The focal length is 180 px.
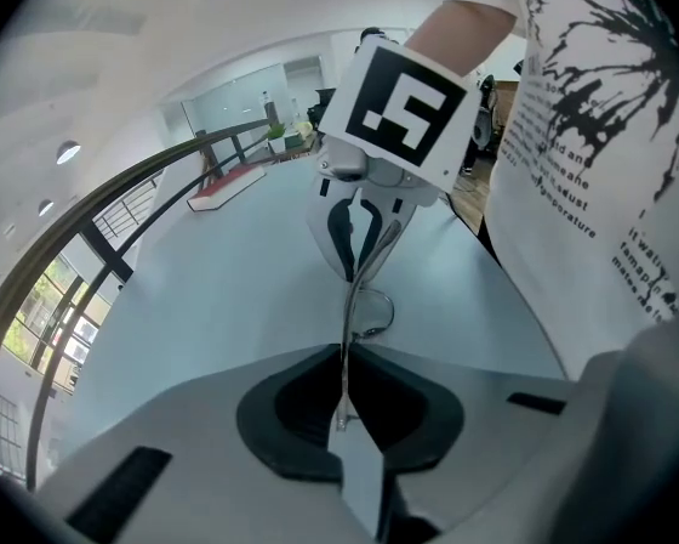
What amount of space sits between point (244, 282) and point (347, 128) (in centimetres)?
26.1

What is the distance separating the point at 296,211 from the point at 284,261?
0.523 ft

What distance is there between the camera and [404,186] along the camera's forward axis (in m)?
0.127

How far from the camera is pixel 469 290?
197 mm

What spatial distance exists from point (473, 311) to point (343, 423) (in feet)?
0.584

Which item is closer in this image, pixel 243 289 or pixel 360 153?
pixel 360 153

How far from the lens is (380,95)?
2.88 inches

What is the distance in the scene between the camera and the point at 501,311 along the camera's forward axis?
170mm

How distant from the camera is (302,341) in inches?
7.67

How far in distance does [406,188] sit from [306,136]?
1.836 m

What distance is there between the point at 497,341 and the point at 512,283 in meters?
0.093

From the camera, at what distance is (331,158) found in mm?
107

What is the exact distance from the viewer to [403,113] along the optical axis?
77 mm

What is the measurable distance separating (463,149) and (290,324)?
0.752ft

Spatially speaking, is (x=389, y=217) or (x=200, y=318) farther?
(x=200, y=318)

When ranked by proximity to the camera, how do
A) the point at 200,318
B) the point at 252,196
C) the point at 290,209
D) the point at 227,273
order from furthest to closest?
the point at 252,196, the point at 290,209, the point at 227,273, the point at 200,318

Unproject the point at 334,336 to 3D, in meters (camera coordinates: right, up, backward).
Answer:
(-0.006, -0.071, -0.194)

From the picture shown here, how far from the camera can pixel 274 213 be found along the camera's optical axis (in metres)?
0.411

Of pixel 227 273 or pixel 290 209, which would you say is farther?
pixel 290 209

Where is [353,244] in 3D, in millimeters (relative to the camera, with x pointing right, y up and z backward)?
(23, 44, -292)

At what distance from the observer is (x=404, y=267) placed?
240mm

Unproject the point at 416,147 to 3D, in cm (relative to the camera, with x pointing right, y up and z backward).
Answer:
(4.5, 7.2, -8.7)

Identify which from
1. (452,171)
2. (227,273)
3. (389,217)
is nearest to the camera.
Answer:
(452,171)
